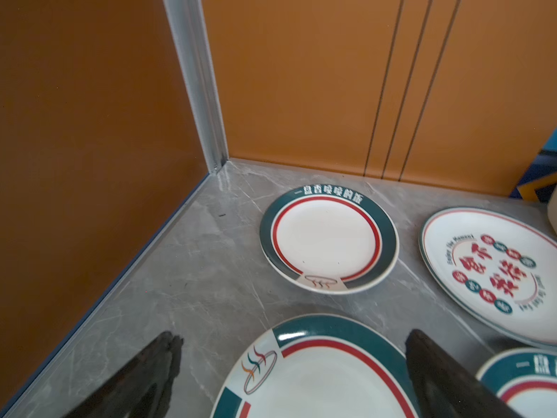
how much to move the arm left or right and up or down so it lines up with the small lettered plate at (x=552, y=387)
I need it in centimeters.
right: 24.5, down: 15.2
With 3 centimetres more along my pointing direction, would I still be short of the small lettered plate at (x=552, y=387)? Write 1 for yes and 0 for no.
1
